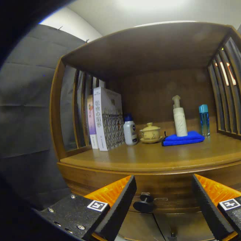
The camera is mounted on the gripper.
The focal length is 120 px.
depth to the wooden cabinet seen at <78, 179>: 28.2 centimetres
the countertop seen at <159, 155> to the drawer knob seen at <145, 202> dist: 14.5 centimetres
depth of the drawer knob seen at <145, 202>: 16.4 centimetres
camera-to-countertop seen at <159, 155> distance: 27.6 centimetres
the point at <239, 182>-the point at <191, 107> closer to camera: the point at <239, 182>
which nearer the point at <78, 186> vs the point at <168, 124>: the point at <78, 186>
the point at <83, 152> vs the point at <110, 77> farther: the point at <110, 77>
